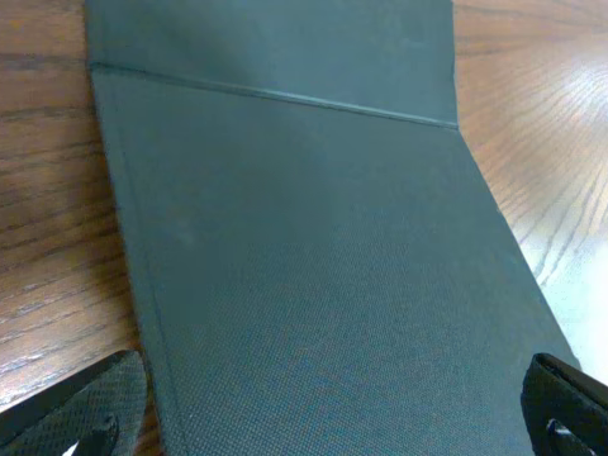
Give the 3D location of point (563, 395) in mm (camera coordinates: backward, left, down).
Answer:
(-74, -49, 32)

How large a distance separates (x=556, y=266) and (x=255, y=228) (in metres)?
0.30

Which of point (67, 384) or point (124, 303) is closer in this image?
point (67, 384)

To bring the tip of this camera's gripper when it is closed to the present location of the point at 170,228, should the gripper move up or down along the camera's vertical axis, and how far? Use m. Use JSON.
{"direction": "up", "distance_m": 0.034}

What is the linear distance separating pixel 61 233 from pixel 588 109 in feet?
1.51

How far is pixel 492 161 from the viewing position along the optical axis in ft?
0.91

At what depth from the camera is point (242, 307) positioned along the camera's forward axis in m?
0.14

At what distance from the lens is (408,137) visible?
222 mm

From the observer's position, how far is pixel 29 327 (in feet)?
0.40

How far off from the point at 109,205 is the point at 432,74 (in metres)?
0.19

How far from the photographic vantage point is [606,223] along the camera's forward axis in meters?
0.42

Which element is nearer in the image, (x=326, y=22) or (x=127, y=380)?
(x=127, y=380)

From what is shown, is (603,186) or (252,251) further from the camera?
(603,186)

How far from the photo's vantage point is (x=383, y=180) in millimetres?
200

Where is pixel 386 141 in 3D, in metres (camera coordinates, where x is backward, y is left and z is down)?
(-0.210, -0.043, -0.045)

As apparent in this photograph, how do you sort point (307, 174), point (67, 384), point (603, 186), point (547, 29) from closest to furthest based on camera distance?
point (67, 384) → point (307, 174) → point (547, 29) → point (603, 186)

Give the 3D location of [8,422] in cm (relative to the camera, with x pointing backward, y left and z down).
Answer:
(-6.6, 4.5, 3.0)

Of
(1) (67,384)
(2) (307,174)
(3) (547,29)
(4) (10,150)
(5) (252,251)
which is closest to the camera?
(1) (67,384)

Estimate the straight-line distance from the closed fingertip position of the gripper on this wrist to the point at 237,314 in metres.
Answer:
0.05

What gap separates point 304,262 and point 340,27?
11.6 cm

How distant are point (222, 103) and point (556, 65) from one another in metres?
0.33

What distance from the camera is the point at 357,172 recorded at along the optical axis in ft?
0.63

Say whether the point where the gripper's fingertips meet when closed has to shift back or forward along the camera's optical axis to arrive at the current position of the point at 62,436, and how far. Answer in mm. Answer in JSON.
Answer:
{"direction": "back", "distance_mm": 23}

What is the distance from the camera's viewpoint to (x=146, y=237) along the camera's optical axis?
13.4 cm

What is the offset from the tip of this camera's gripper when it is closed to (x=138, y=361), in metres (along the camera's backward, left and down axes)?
(-0.005, 0.044, -0.002)

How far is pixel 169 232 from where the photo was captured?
0.14 m

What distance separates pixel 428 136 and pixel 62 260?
0.621ft
